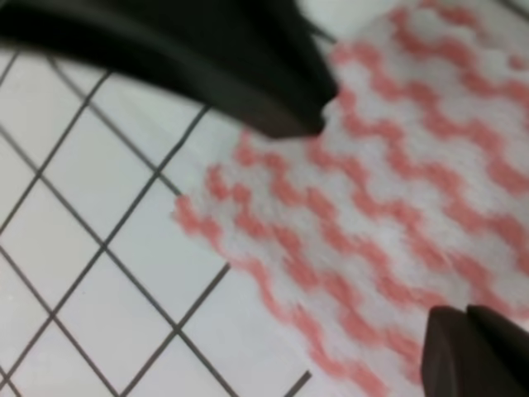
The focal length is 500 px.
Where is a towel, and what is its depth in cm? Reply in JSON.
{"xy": [374, 222], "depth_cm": 16.1}
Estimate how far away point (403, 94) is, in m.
0.163
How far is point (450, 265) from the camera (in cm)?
15.5
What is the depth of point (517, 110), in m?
0.154
